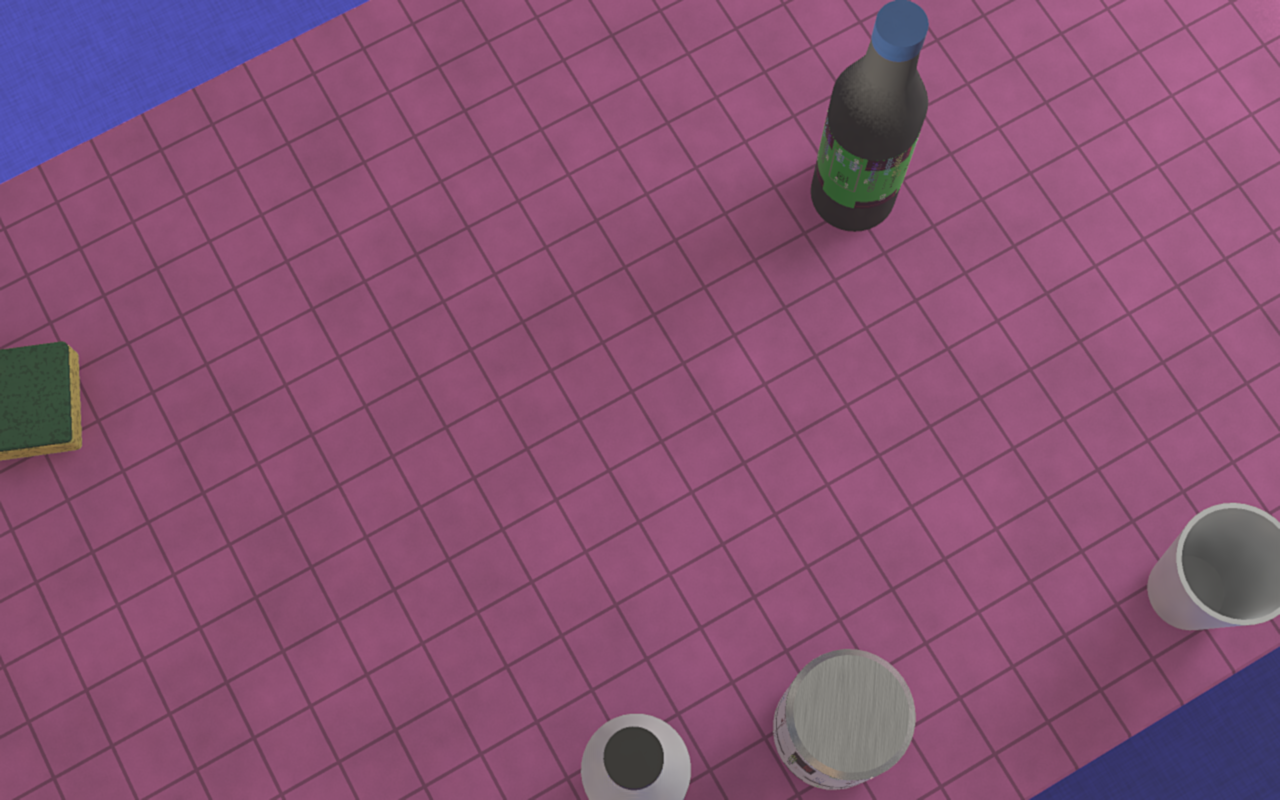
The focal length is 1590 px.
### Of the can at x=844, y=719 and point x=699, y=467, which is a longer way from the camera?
point x=699, y=467

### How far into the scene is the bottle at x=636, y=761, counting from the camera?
roughly 78.0 centimeters

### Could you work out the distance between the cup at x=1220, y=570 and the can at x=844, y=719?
roughly 29.6 centimeters

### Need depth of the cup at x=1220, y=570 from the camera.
roughly 102.8 centimeters

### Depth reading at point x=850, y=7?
roughly 115.8 centimeters

